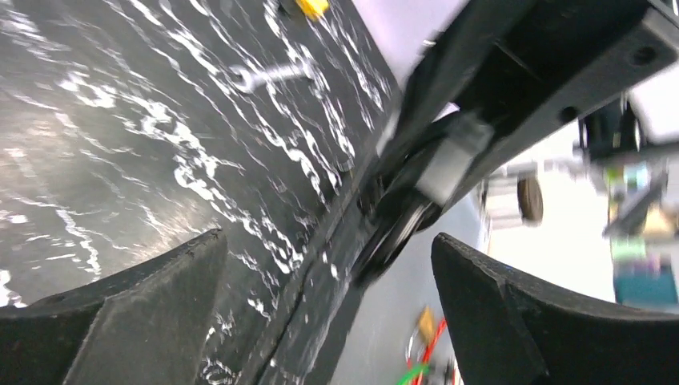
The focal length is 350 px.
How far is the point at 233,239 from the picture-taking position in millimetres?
437

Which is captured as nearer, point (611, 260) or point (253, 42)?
point (253, 42)

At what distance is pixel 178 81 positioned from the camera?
16.03 inches

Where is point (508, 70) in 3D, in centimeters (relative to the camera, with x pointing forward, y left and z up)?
(17.6, -9.0, 6.4)

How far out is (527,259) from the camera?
2.577 metres

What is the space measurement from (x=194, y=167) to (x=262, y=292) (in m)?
0.183

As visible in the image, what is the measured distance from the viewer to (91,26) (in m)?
0.345

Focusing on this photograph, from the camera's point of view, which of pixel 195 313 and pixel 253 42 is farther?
pixel 253 42

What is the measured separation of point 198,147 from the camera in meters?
0.416

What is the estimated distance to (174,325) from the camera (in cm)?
10.2

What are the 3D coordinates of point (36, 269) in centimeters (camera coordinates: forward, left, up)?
(29.1, 25.3, -6.3)

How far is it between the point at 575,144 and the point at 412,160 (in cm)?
42.0

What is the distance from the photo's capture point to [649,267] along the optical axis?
2262 mm

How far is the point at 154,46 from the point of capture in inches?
15.37

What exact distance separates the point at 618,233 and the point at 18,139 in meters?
1.031

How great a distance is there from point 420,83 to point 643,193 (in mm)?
812

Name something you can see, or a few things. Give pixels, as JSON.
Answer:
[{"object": "small yellow padlock", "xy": [312, 7]}]

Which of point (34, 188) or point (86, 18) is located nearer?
point (34, 188)
